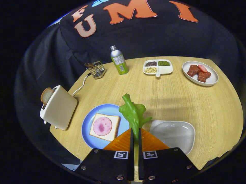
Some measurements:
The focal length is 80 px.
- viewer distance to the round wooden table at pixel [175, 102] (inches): 10.1
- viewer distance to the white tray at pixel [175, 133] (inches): 7.0
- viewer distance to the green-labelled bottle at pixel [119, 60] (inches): 16.5
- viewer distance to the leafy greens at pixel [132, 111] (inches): 6.0
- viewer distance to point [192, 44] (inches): 14.1
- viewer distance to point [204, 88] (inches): 9.1
